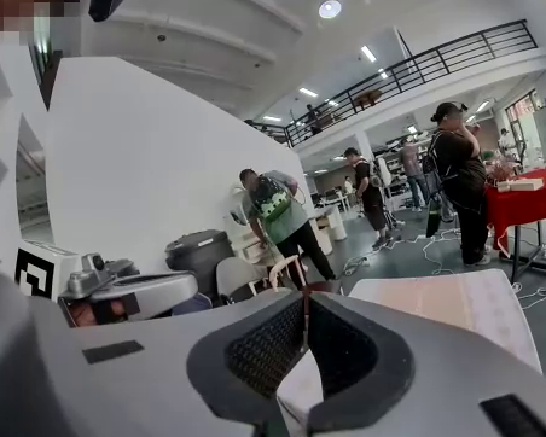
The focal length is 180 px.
* **camera-to-point at column 312, row 54 distance:** 4.55 m
* **table pixel:** column 449, row 306
* **camera range to the point at column 323, row 98:** 7.12 m
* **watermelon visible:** False
